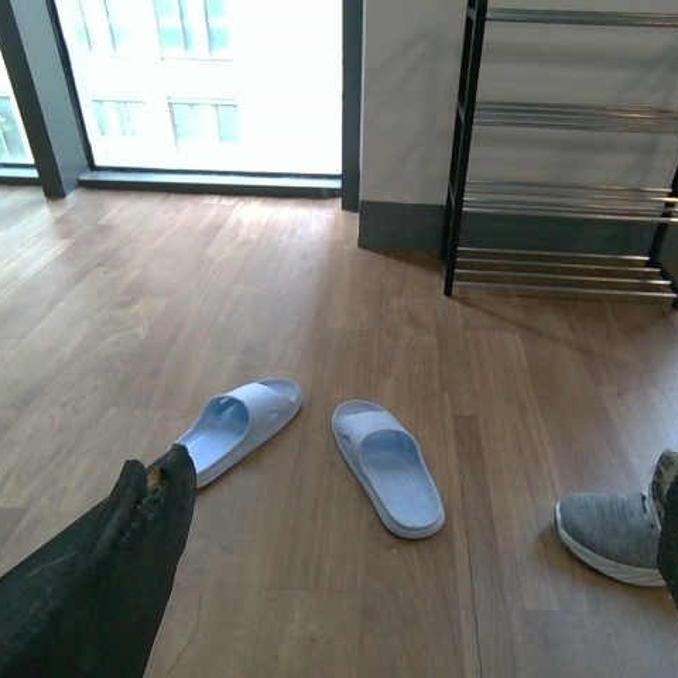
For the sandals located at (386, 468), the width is 9.1 centimeters.
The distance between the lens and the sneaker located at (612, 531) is 64.4 centimeters.
